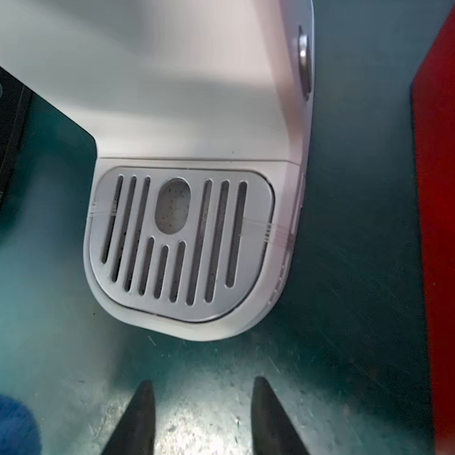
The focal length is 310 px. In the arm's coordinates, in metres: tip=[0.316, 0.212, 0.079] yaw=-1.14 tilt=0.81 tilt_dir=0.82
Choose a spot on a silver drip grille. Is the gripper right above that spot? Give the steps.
Silver drip grille: pixel (181, 242)
Going straight down, the gripper lands at: (244, 382)
Gap right in the image ≈ -0.024 m
Gap up in the image ≈ 0.062 m
Image right, in the arm's axes = (cos(yaw), sin(yaw)) = (cos(-1.14), sin(-1.14)) = (0.418, -0.909)
Image up, in the arm's axes = (-sin(yaw), cos(yaw)) = (0.909, 0.418)
Move = gap right × image right + gap up × image up = -0.024 × (0.418, -0.909) + 0.062 × (0.909, 0.418) = (0.046, 0.048) m
Target = tip + move = (0.316, 0.212) + (0.046, 0.048) = (0.362, 0.260) m
Distance to move = √(0.046² + 0.048²) = 0.066 m
Lined up (within 0.02 m)? 0.066 ≥ 0.02, so no
